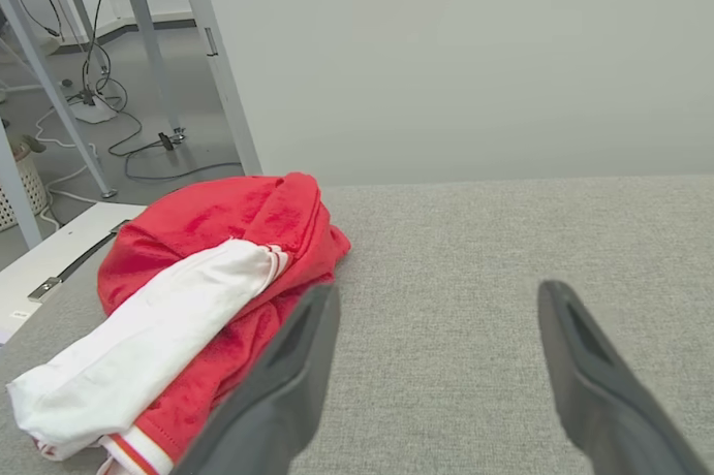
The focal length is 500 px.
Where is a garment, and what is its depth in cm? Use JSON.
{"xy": [214, 263], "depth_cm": 25.2}
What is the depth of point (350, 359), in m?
0.289
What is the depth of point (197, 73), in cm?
207.8
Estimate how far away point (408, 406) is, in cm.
26.1
